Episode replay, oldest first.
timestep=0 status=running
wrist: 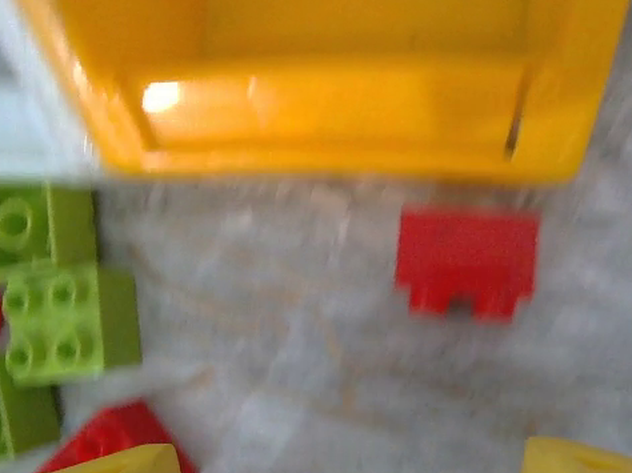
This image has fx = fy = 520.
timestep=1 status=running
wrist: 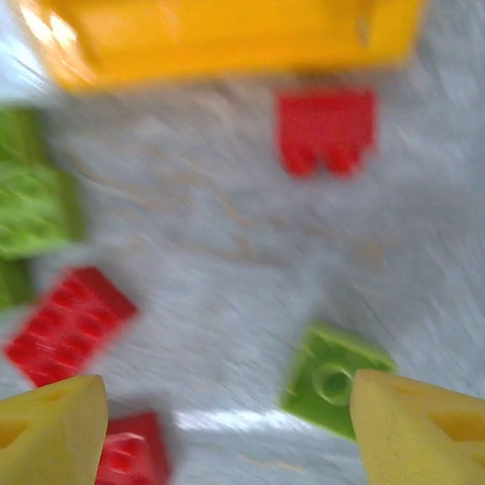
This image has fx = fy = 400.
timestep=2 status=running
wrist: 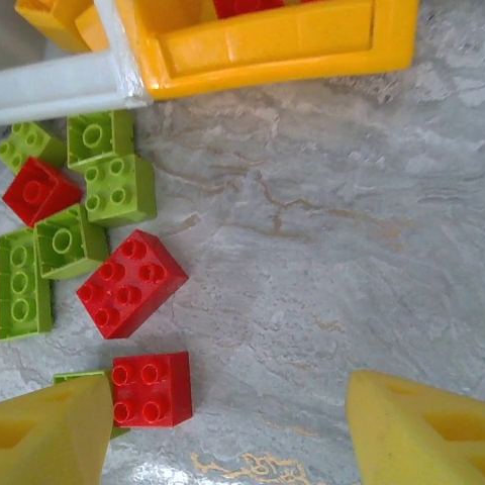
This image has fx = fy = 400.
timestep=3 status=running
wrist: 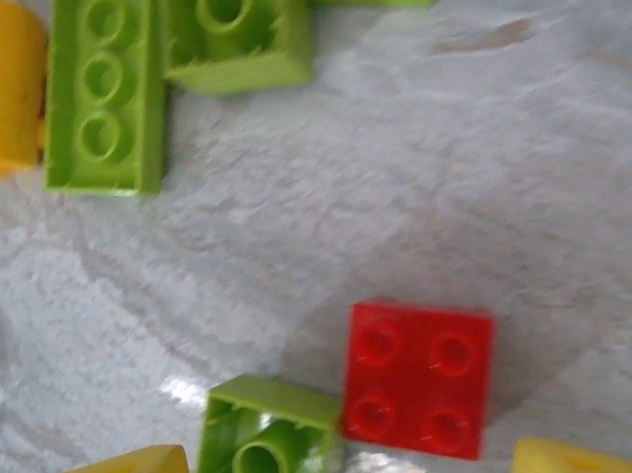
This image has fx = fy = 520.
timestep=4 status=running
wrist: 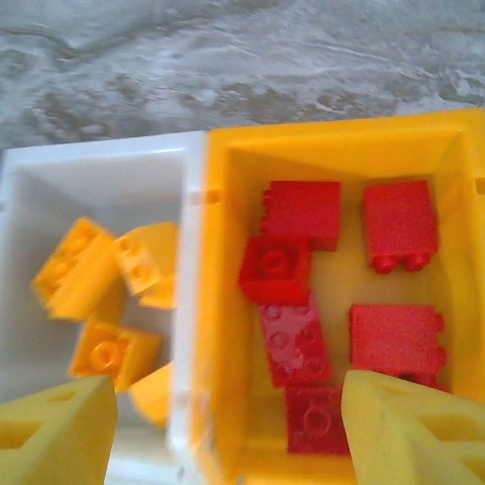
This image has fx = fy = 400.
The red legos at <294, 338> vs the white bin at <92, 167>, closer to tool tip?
The red legos

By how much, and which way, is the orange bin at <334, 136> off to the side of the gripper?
Right by 0.048 meters

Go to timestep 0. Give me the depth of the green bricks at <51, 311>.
0.152 meters

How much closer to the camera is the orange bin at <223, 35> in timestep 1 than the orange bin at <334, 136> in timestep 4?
0.051 meters

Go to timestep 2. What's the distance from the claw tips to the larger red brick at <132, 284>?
0.111 meters

